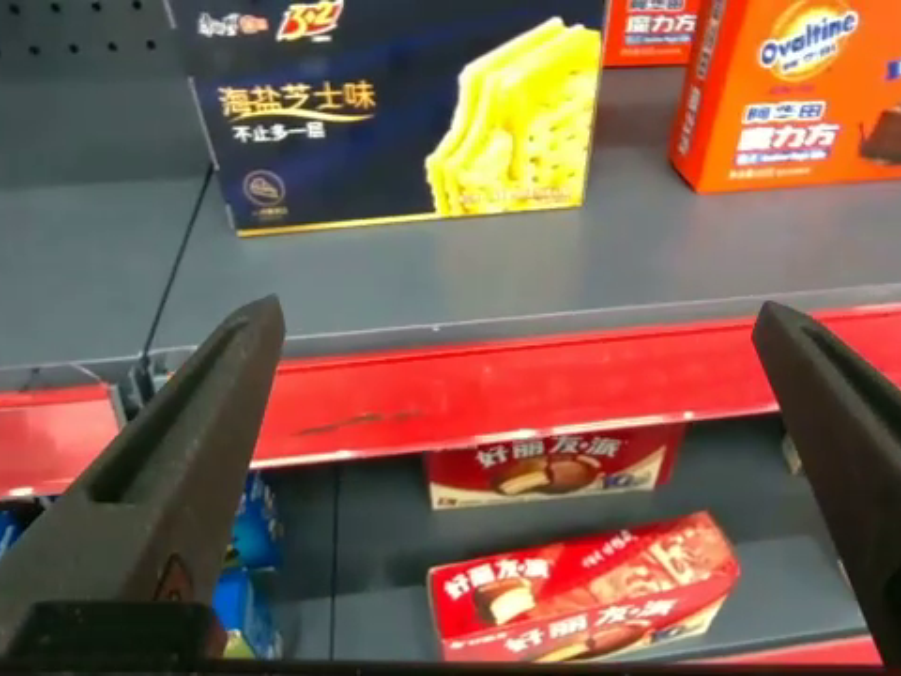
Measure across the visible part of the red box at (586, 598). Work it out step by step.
Real span ≈ 25.5 cm
Endpoints: (438, 629), (737, 568)
Apparent span = √((737 − 438)² + (629 − 568)²) = 305 px
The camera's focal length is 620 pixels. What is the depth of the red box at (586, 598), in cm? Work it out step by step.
Distance = focal length × real span / apparent span = 620 × 25.5 / 305 = 51.8 cm
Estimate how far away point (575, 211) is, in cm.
31.4
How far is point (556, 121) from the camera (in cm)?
28.4
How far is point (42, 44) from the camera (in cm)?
41.6
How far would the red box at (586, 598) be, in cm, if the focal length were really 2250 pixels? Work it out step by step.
Distance = focal length × real span / apparent span = 2250 × 25.5 / 305 = 188.1 cm
